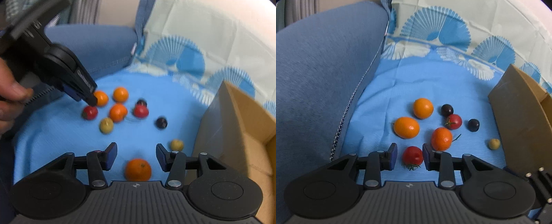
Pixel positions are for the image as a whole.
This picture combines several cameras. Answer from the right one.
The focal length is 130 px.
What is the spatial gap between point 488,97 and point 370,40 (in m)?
0.362

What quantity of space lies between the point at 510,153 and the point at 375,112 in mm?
315

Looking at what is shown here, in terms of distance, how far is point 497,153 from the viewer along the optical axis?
0.769 feet

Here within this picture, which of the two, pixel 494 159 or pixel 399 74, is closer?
pixel 494 159

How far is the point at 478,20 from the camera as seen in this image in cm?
35.0

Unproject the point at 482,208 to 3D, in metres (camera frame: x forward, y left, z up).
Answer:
(0.038, -0.031, -0.040)

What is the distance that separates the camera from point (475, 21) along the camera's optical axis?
13.99 inches

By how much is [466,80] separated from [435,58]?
0.441ft

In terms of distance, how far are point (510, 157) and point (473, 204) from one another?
28.0cm

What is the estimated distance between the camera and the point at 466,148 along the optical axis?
230mm

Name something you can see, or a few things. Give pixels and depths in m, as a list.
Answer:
- blue cloth (431,83): 0.315 m
- red tomato (413,155): 0.175 m
- open cardboard box (521,121): 0.212 m
- blue cushion (319,77): 0.104 m
- yellow-green fruit (494,144): 0.227 m

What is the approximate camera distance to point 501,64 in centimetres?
47.5

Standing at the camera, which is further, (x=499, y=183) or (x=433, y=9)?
(x=433, y=9)

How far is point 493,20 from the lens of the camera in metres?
0.338

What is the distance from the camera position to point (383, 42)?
38.8cm

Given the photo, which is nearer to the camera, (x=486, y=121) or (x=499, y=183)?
(x=499, y=183)

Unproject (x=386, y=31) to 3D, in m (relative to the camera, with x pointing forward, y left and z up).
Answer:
(0.360, 0.081, 0.283)

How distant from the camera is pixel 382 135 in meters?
0.207
